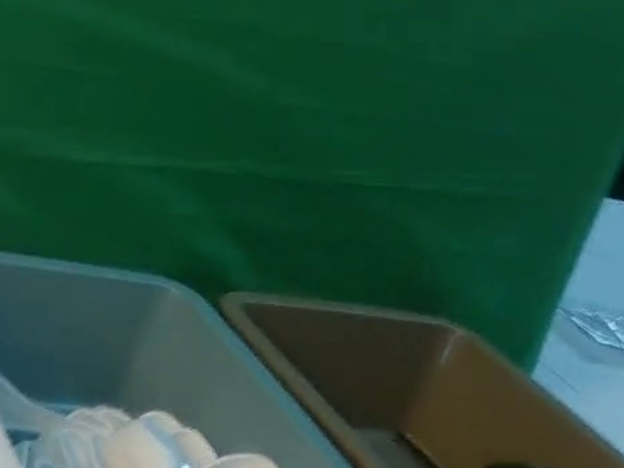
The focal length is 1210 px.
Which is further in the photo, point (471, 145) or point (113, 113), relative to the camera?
point (471, 145)

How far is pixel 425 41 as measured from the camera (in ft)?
2.645

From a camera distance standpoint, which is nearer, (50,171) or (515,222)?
(50,171)

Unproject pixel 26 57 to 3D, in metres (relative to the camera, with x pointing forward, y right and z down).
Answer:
(0.667, -0.159, -0.100)

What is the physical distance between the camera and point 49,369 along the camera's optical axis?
0.753 m

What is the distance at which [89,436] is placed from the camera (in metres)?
0.657

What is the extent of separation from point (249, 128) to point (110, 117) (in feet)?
0.317

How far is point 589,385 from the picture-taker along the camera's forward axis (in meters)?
1.198

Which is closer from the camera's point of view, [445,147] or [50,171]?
[50,171]

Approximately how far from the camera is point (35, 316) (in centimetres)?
73.4

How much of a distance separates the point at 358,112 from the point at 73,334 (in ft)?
0.772

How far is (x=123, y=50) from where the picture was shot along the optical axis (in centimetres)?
69.7

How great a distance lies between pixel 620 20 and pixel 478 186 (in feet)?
0.477

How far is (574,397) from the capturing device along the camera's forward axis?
1155 millimetres

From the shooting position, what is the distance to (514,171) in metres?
0.905

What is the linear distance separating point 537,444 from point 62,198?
1.210 feet

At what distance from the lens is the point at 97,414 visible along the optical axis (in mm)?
693

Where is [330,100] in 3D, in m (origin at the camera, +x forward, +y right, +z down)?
(0.792, 0.011, -0.086)

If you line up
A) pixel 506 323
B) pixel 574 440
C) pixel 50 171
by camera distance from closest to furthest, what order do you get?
pixel 50 171
pixel 574 440
pixel 506 323

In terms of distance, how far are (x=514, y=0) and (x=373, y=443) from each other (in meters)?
0.323

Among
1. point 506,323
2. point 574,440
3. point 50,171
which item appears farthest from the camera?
point 506,323

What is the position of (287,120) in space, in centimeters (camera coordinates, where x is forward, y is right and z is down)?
(78.3, -1.6, -7.3)

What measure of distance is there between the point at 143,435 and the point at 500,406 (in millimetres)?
325
